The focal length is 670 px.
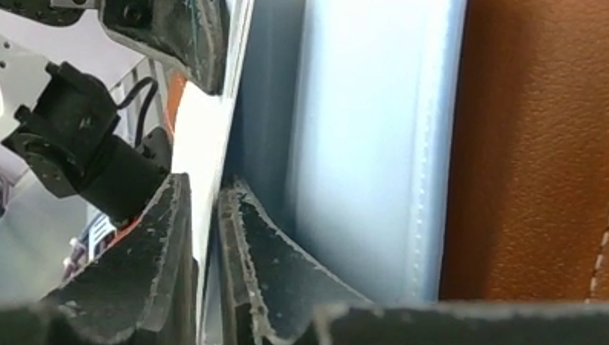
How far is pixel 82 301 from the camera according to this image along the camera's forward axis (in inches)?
3.05

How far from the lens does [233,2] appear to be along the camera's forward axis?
6.45 inches

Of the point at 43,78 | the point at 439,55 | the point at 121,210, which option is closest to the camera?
the point at 439,55

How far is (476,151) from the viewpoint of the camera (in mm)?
127

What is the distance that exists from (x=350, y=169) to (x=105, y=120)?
441 mm

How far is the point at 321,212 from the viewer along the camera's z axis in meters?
0.134

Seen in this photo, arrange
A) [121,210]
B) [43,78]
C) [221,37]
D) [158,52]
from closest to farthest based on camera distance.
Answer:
[221,37]
[158,52]
[43,78]
[121,210]

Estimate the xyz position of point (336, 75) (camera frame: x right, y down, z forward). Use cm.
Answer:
(0.6, -1.9, 12.9)

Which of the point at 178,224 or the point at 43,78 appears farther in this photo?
the point at 43,78

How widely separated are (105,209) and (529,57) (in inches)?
19.50

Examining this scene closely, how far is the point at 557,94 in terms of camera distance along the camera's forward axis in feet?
0.390

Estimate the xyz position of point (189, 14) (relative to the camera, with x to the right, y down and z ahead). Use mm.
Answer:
(-34, -46, 188)

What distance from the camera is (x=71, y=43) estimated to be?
80.5cm

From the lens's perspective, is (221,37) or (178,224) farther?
(221,37)

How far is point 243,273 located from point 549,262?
0.063 meters

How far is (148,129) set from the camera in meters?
0.700

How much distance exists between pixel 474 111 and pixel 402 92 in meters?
0.016

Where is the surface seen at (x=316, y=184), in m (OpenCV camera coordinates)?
(0.002, 0.002, 0.135)

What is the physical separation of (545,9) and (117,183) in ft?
1.572

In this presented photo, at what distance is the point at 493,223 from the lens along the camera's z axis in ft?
0.422

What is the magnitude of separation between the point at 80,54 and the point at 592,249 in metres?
0.789

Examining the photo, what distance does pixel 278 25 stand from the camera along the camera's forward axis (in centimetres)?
14.3

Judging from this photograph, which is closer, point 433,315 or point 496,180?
point 433,315
